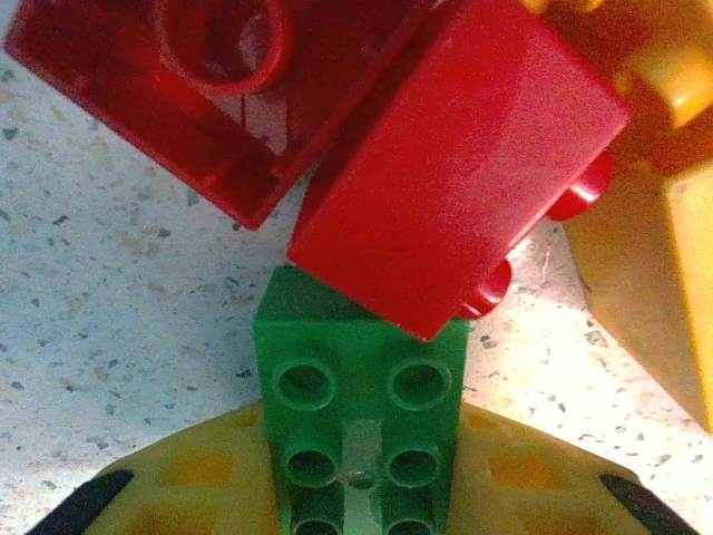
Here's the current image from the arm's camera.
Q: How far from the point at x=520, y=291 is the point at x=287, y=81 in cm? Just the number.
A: 5.5
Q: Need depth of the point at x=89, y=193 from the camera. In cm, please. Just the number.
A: 7.3
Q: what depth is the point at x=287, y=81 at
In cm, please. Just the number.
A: 6.3
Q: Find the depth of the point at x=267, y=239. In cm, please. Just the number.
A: 7.7
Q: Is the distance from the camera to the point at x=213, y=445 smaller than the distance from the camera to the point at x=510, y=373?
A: yes
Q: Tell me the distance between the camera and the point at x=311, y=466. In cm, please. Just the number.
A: 6.4
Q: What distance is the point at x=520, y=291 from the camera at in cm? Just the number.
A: 8.2
